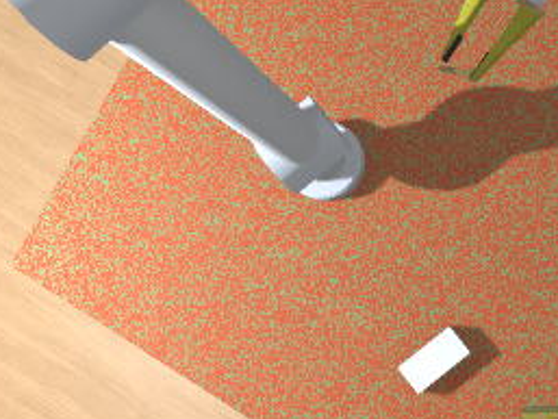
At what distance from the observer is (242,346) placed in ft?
3.982

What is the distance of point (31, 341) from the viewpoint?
239.1 cm

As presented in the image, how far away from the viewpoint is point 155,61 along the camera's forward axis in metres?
0.707

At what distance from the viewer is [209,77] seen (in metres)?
0.757

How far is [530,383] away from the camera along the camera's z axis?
1.072m
